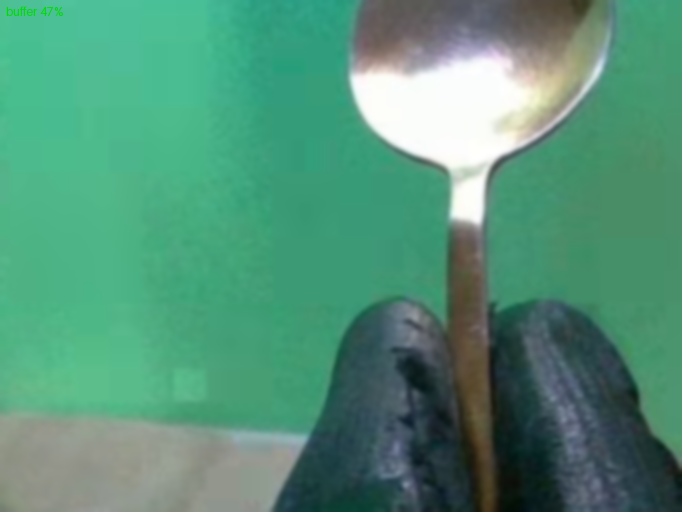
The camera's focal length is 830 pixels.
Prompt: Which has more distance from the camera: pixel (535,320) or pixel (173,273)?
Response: Pixel (173,273) is the more distant one.

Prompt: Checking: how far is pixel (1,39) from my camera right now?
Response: Depth: 369 mm.

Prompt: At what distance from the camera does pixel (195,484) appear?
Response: Approximately 389 mm.

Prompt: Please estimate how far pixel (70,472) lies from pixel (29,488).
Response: Best guess: 19 mm.

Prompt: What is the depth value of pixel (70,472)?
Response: It's roughly 406 mm from the lens.

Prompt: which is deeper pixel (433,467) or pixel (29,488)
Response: I'd go with pixel (29,488).

